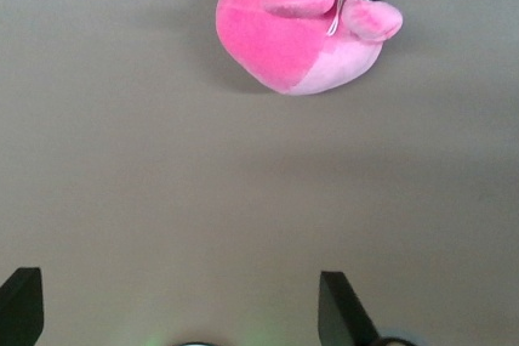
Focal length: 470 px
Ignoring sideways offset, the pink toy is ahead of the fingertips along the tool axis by 29.2 cm.
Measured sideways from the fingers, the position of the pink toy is 9.4 cm right.
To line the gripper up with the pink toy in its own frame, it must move 13.3 cm up.
